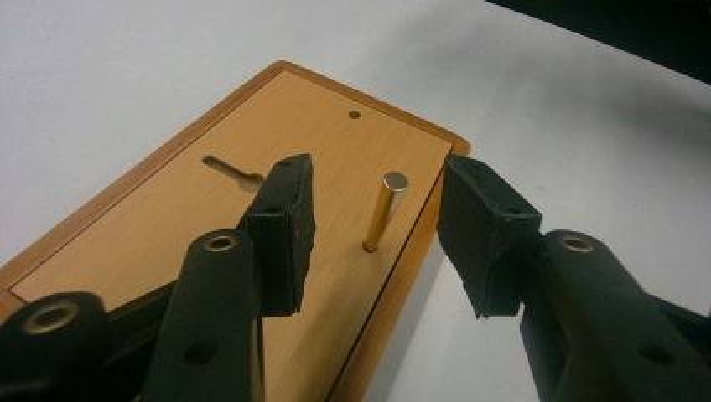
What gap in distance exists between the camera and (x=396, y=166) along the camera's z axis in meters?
0.175

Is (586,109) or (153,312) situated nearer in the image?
(153,312)

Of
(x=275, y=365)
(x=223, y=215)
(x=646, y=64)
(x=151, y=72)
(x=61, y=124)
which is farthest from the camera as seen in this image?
(x=646, y=64)

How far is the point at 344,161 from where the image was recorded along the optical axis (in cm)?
17.2

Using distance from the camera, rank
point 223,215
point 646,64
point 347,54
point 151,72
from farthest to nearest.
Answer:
point 646,64 > point 347,54 > point 151,72 > point 223,215

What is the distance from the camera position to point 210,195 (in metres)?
0.148

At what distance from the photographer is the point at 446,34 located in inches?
12.25

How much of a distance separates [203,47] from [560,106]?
0.258 meters

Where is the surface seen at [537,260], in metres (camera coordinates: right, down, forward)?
(0.036, 0.012, 0.072)

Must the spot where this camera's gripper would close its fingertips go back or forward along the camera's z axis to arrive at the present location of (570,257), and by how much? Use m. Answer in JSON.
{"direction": "back", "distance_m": 0.041}

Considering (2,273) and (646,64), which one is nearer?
(2,273)

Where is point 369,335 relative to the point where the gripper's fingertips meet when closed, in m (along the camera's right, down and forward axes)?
(0.000, 0.051, 0.017)

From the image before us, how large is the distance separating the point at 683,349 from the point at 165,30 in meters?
0.302

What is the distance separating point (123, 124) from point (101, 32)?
96mm

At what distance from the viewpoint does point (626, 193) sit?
218 mm

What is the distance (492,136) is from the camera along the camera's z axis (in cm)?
23.3

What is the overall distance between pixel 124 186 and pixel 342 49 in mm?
185

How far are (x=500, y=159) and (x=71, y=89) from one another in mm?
250

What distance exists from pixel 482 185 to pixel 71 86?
23.2cm

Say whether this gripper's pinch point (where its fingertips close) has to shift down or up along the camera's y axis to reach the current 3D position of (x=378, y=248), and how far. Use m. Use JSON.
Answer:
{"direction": "down", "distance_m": 0.024}

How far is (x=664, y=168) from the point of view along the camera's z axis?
0.786ft

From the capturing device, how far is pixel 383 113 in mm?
197

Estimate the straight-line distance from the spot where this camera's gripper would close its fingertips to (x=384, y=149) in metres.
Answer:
0.076

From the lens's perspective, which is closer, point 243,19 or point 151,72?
point 151,72

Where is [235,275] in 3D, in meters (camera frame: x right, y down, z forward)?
(-0.022, 0.014, 0.068)

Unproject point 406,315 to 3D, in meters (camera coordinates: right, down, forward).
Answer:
(0.021, 0.048, 0.151)

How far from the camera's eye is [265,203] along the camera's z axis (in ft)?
0.279
